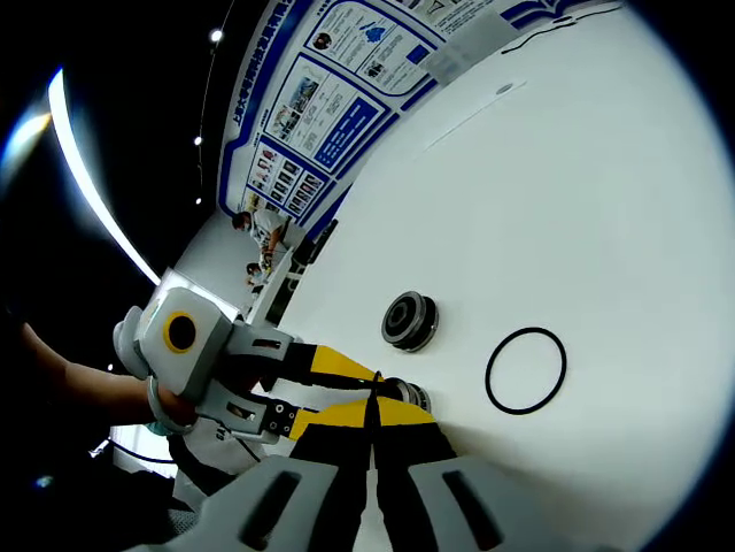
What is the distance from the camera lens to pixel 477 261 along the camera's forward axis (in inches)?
6.40

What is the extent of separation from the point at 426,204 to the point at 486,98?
0.276 m

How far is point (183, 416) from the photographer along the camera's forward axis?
5.42 inches

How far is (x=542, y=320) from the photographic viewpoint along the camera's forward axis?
100 mm

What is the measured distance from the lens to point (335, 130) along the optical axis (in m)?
2.177

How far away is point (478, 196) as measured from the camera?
20.0cm

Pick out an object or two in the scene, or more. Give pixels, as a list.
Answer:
- loose black rubber ring [527, 368]

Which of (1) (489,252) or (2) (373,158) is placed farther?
(2) (373,158)

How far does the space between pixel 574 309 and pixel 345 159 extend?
283.1 cm

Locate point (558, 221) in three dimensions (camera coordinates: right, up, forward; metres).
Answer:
(0.115, 0.039, 0.114)

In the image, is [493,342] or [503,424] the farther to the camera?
[493,342]

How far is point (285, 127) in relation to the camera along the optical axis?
222.5 centimetres

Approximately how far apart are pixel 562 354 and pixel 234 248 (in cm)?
488.0

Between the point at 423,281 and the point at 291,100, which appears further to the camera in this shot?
the point at 291,100

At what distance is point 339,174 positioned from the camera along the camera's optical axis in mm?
2714

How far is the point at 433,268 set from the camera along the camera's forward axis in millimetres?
203

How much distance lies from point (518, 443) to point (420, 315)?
0.101m

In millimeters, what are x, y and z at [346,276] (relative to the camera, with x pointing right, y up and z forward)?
(-41, 11, 382)
